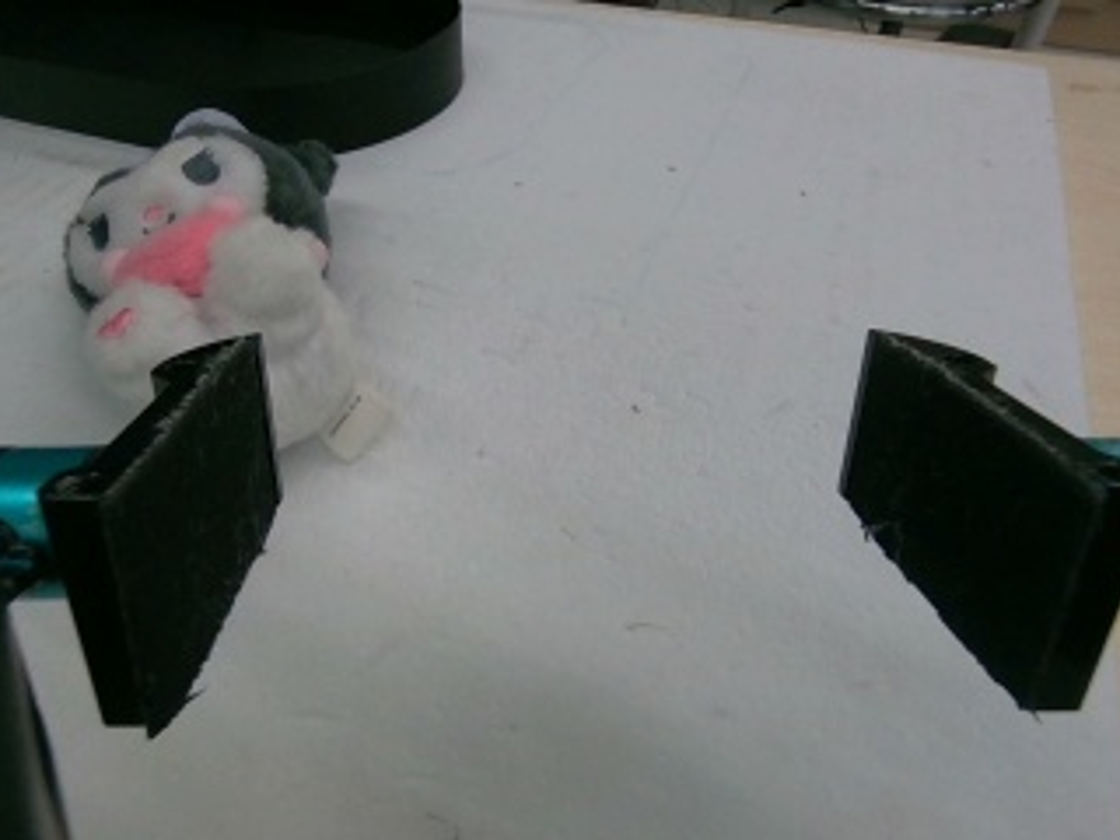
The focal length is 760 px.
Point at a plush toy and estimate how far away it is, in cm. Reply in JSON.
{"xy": [197, 232], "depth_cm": 15.8}
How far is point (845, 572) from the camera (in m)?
0.159
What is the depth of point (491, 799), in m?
0.129
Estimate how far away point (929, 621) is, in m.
0.150
